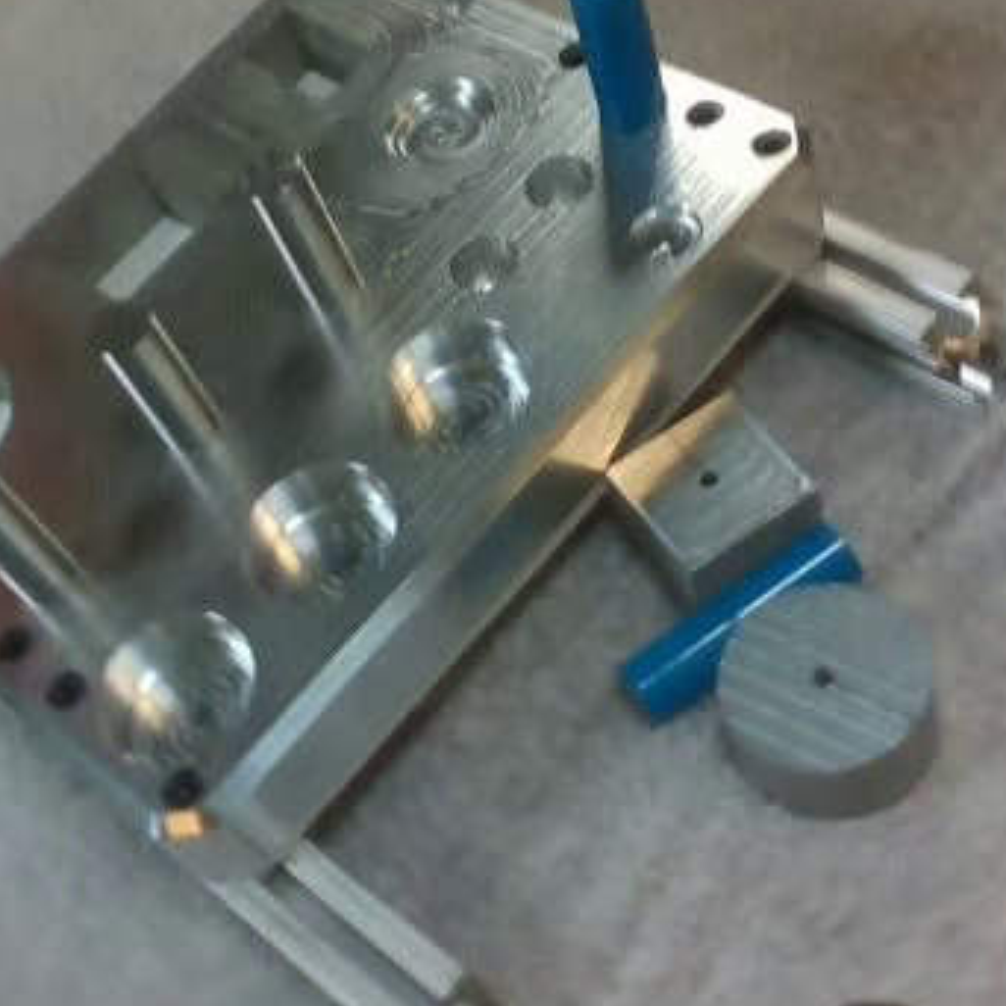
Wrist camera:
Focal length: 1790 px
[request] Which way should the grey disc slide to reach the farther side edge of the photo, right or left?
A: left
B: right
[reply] A
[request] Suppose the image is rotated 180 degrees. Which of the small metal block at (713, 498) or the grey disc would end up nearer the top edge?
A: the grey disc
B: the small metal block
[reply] A
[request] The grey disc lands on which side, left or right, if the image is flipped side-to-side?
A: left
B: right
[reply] A
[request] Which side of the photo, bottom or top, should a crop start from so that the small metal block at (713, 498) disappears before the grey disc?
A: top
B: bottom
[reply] A
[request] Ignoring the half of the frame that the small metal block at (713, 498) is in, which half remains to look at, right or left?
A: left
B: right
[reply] A
